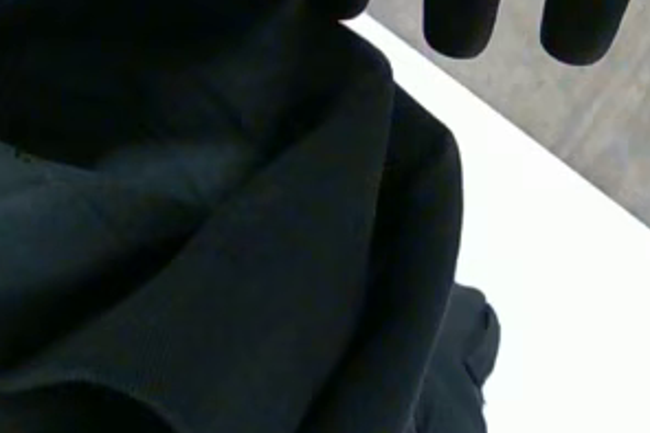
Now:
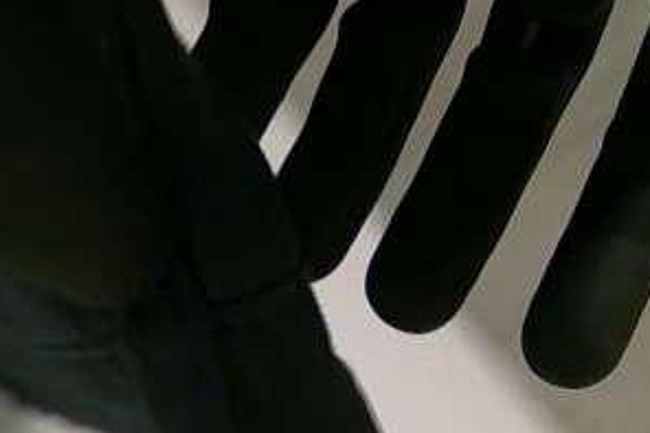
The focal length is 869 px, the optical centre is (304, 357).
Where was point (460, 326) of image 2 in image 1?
out of view
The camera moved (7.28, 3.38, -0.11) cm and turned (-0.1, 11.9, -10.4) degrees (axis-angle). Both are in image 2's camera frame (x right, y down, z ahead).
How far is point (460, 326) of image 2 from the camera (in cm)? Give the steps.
In image 1: out of view, so can't triangulate
Estimated depth ≈ 67.9 cm
